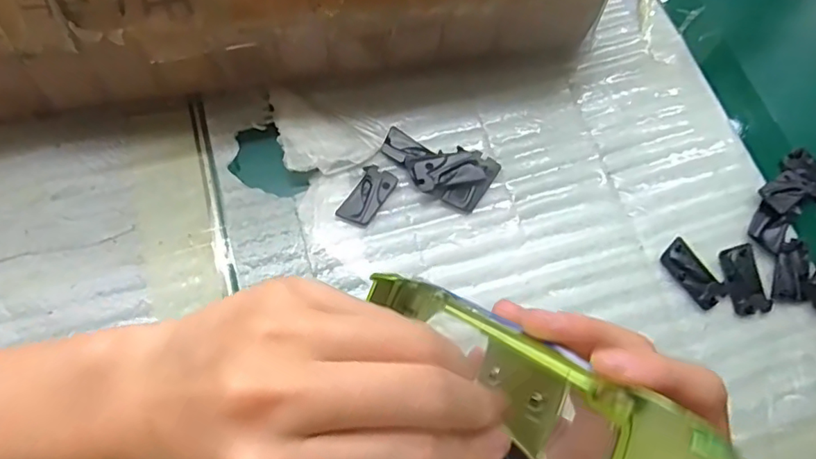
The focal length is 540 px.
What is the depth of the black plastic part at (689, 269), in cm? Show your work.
Edge pixels: (667, 247), (717, 302)
Real span ≈ 3.6 cm
Apparent span = √((717 - 667)² + (302 - 247)²) = 74 px
Depth = focal length · real span / apparent span = 540 · 3.6 / 74 = 26.3 cm
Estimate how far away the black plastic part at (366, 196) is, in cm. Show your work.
Edge pixels: (386, 171), (350, 224)
Real span ≈ 3.2 cm
Apparent span = √((386 - 350)² + (224 - 171)²) = 64 px
Depth = focal length · real span / apparent span = 540 · 3.2 / 64 = 27.0 cm
